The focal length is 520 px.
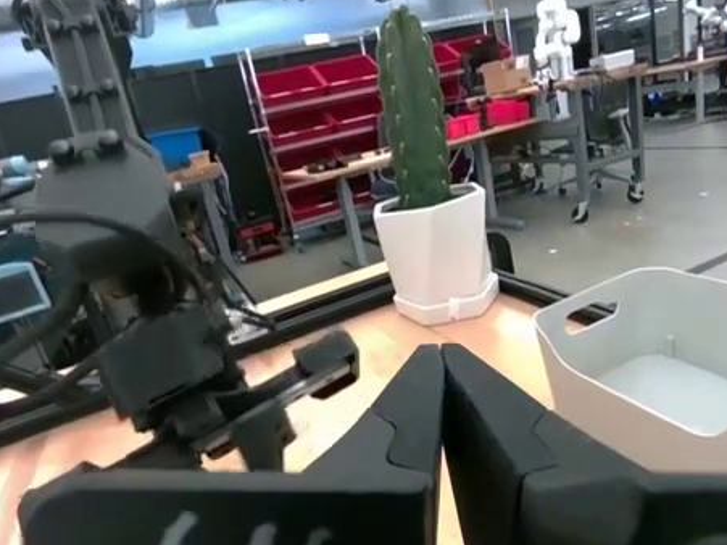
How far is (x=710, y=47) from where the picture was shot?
506.4cm

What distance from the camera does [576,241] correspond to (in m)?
3.171

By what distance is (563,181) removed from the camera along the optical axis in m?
4.227

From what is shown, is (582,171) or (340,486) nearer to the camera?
(340,486)

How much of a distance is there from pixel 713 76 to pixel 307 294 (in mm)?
6349

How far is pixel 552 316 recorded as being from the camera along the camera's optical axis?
39.1 cm

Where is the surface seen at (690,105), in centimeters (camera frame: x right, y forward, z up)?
(361.8, 558.4, 184.5)

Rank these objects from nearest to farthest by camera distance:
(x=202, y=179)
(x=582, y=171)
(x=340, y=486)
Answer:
(x=340, y=486) → (x=202, y=179) → (x=582, y=171)

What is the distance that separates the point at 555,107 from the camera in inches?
140.13

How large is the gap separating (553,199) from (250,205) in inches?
93.96

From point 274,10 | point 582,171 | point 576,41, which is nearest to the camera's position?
point 576,41

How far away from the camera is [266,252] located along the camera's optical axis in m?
4.003

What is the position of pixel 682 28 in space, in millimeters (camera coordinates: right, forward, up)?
(3037, 4807, 2324)

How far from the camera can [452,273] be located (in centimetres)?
57.2

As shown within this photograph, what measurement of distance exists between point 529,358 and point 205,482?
0.479 m

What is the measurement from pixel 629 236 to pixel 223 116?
2849 mm

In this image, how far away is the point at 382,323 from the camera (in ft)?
2.057

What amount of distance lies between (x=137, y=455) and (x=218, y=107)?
151.26 inches

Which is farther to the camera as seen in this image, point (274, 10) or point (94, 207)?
point (274, 10)

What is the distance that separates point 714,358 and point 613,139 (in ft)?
12.200

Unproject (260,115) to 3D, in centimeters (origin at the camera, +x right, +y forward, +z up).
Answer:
(-72.4, 373.1, 111.1)

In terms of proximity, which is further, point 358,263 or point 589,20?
point 589,20

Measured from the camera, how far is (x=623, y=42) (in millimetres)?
4783
